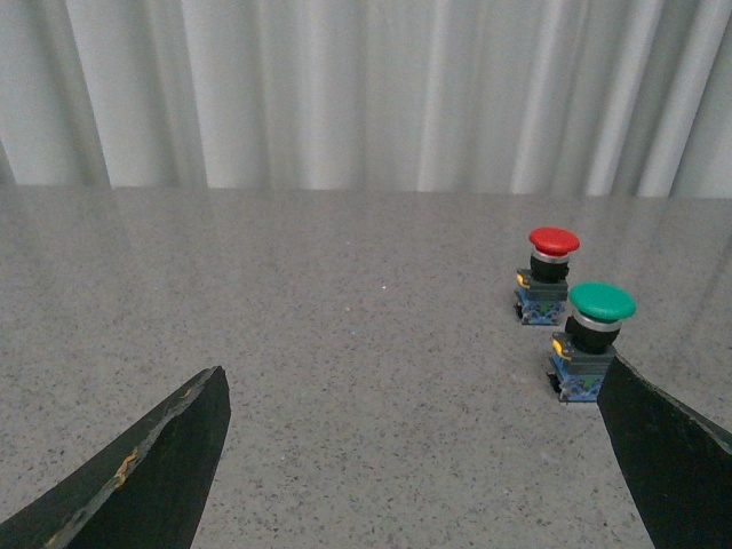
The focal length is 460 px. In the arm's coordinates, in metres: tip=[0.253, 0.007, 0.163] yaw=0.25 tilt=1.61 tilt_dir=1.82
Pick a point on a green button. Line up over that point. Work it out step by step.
Green button: pixel (601, 302)
Spot straight below the gripper: below the image
Gap right in the image ≈ 0.138 m
Gap up in the image ≈ 0.160 m
Image right, in the arm's axes = (cos(yaw), sin(yaw)) = (cos(0.25), sin(0.25)) = (0.969, 0.247)
Image up, in the arm's axes = (-sin(yaw), cos(yaw)) = (-0.247, 0.969)
Move = gap right · image right + gap up · image up = 0.138 · (0.969, 0.247) + 0.160 · (-0.247, 0.969) = (0.094, 0.189) m
New position = tip + move = (0.253, 0.007) + (0.094, 0.189) = (0.347, 0.196) m
Distance to move = √(0.094² + 0.189²) = 0.211 m
Lined up before moving (within 0.02 m)? 0.211 ≥ 0.02, so no
